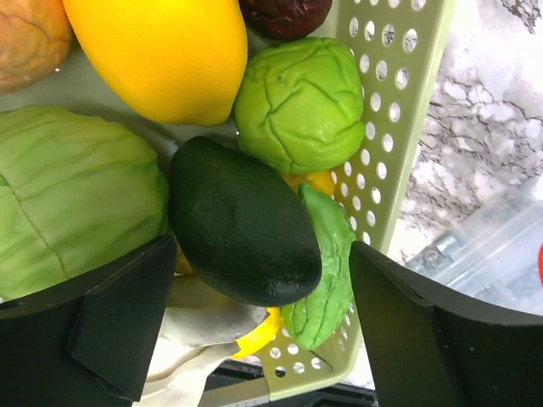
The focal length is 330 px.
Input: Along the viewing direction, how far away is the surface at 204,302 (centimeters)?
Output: The distance from the camera to the surface at 204,302 is 15.9 cm.
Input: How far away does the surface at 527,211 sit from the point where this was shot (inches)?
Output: The z-distance from the camera to the surface at 527,211 is 10.9 in.
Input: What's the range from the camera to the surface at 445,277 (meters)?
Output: From where the picture was taken, the surface at 445,277 is about 0.296 m away.
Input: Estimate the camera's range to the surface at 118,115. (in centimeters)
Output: In camera coordinates, the surface at 118,115 has a depth of 18.6 cm.
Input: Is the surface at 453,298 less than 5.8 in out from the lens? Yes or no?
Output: yes
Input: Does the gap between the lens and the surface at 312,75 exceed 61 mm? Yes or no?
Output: yes
